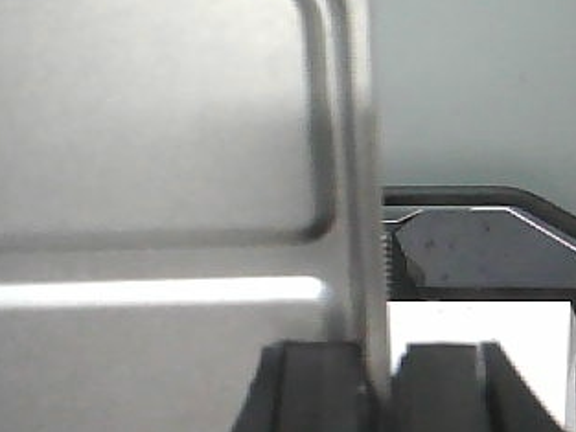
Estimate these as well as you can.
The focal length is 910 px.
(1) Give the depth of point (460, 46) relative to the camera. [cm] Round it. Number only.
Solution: 91
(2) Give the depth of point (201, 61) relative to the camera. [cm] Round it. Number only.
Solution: 12
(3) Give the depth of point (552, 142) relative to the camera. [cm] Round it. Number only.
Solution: 90
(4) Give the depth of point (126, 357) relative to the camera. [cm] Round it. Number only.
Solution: 13
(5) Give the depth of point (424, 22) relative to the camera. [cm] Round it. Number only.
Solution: 96
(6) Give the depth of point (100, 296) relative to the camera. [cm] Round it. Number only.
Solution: 13
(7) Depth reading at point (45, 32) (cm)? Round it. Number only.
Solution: 13
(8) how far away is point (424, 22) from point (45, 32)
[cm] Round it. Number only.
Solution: 87
